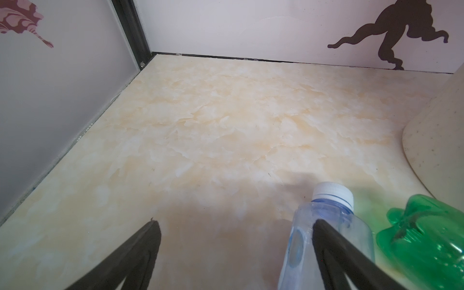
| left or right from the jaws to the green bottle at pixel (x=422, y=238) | Right |
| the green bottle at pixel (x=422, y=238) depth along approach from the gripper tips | 0.008 metres |
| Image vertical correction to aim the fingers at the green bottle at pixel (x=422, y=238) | Down |
